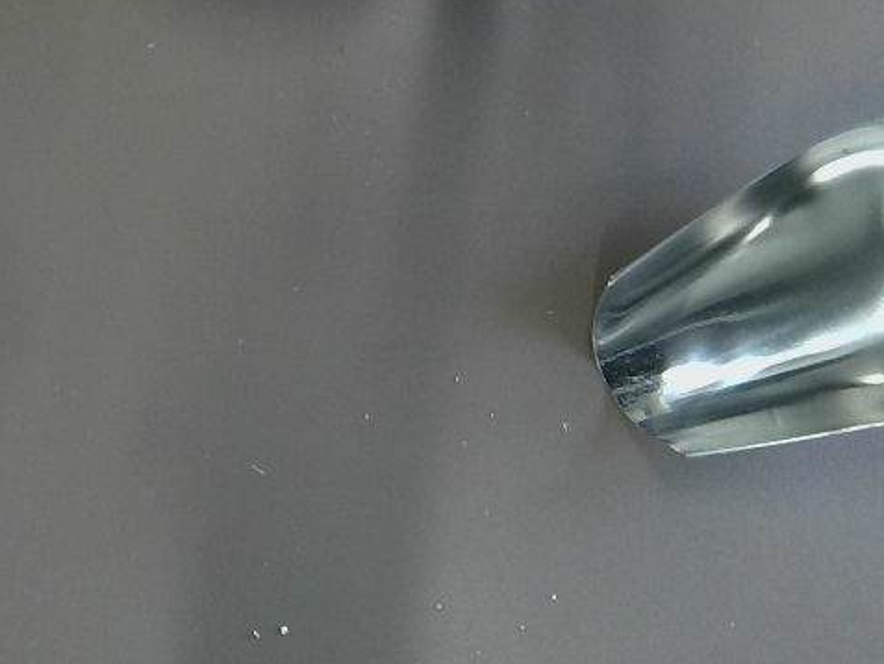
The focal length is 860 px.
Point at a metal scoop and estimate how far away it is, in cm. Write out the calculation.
Location: (799, 318)
Edge pixels: (770, 170), (815, 438)
Span in pixels = sqrt((815 - 770)**2 + (438 - 170)**2) = 272 px
Physical span ~ 9.4 cm
Depth = focal length * physical span / span in pixels = 860 * 9.4 / 272 = 29.7 cm
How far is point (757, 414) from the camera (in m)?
0.30
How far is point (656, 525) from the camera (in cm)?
31.7
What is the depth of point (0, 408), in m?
0.34
